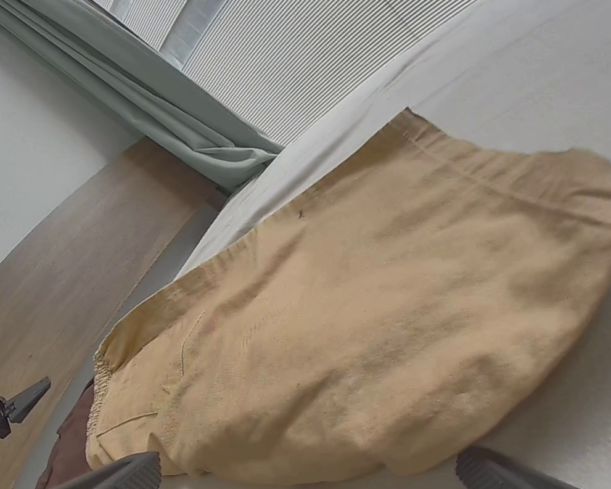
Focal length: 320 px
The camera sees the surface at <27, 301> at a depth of 74.0 cm.
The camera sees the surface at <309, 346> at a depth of 12.8 cm.
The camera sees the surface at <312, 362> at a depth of 11.9 cm.
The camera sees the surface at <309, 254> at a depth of 23.7 cm.
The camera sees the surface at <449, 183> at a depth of 16.8 cm.
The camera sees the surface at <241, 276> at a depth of 28.6 cm.
